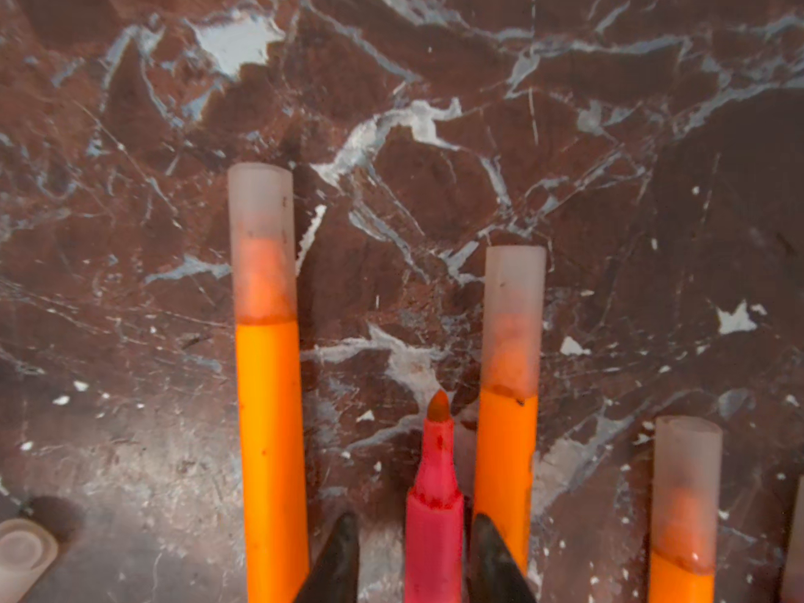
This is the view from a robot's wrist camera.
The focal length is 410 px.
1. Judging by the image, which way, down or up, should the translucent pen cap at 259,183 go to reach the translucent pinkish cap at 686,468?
down
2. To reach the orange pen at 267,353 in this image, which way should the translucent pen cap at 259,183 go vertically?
down
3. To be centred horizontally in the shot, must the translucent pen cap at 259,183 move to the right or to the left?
right
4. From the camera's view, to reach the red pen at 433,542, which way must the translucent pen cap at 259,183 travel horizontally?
right
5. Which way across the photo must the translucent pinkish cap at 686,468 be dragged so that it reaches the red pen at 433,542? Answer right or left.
left
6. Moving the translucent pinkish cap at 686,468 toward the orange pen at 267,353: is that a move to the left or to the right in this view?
left
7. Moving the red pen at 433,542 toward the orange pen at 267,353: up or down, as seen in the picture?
up
